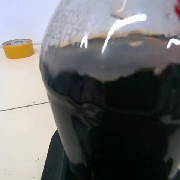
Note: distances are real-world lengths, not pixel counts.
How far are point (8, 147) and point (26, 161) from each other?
3.1 centimetres

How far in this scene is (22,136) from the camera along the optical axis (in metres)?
0.173

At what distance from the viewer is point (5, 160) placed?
0.145 meters

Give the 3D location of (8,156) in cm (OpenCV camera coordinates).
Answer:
(-8.5, 6.9, 15.0)

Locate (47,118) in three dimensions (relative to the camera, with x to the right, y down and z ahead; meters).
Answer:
(-0.058, 0.039, 0.200)

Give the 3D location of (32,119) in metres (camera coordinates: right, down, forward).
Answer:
(-0.078, 0.041, 0.199)

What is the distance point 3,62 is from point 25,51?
68mm

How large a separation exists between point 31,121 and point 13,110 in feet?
0.141

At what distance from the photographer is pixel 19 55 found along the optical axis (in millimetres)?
411

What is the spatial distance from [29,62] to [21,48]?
0.193 feet

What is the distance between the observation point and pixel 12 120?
0.197m

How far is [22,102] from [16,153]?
97 millimetres

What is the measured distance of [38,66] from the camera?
0.354 m

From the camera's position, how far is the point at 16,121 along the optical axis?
0.196m

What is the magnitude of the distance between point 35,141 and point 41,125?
2.6 centimetres

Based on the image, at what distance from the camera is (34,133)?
0.578 ft

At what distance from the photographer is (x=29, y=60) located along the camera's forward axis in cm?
40.1

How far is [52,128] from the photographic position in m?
0.185
